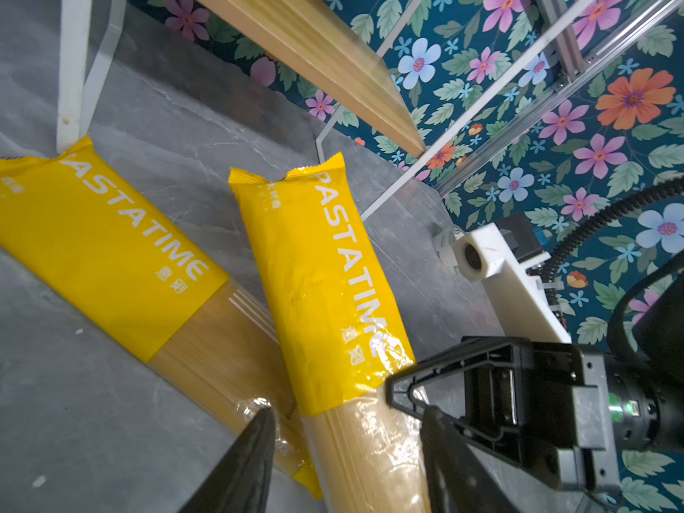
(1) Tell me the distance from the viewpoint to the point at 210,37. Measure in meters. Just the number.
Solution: 0.46
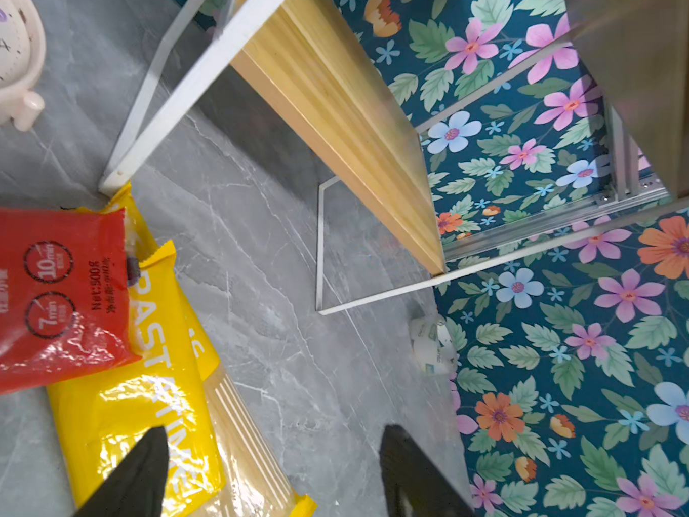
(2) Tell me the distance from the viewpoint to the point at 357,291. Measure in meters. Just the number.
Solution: 0.55
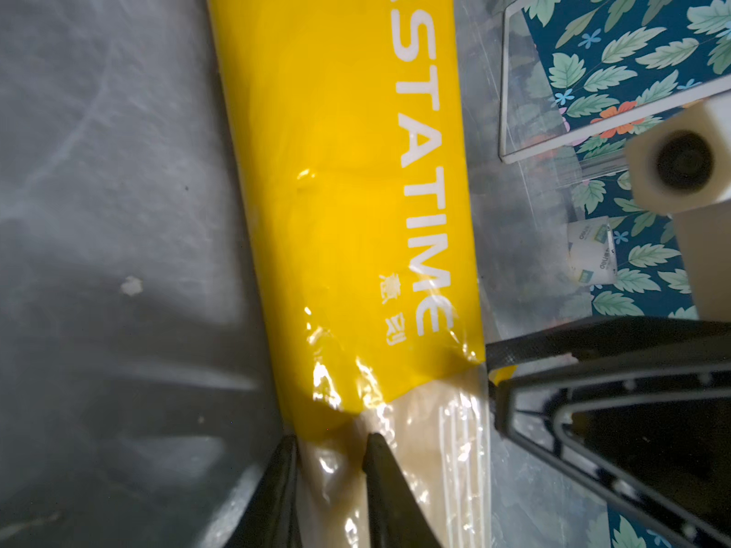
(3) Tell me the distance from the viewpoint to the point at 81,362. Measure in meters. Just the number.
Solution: 0.07
